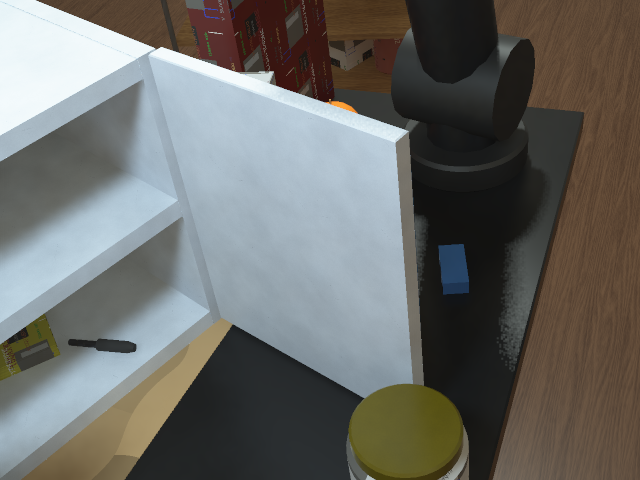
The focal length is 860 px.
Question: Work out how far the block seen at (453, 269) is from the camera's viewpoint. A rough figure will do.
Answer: About 822 mm from the camera.

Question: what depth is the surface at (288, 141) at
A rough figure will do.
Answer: The surface at (288, 141) sits about 589 mm away.

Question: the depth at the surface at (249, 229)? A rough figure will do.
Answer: It's 693 mm away.

